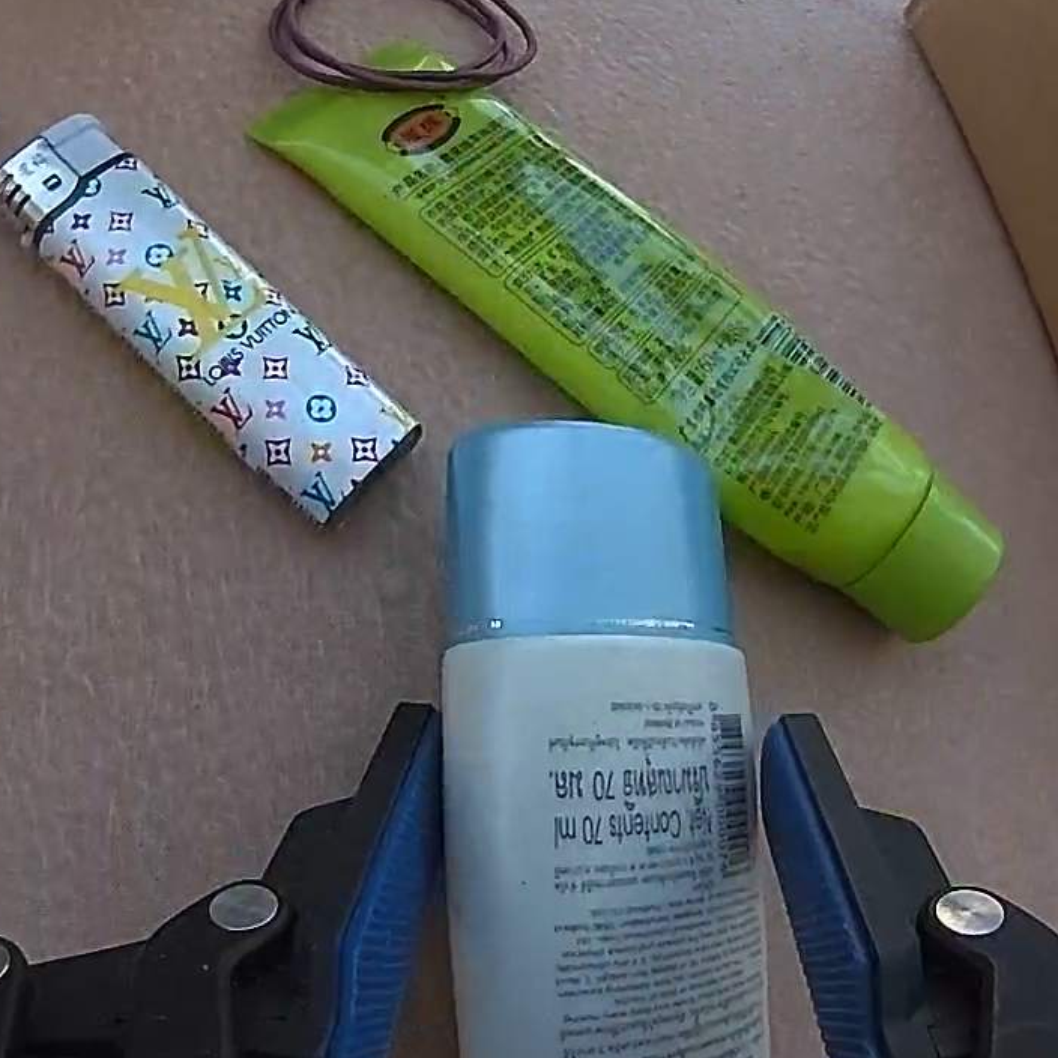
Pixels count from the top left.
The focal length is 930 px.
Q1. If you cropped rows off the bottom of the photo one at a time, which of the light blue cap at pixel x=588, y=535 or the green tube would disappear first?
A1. the light blue cap

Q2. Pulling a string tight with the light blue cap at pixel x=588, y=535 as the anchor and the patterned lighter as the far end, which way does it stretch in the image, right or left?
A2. left

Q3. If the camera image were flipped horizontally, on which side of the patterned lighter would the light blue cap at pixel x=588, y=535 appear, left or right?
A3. left

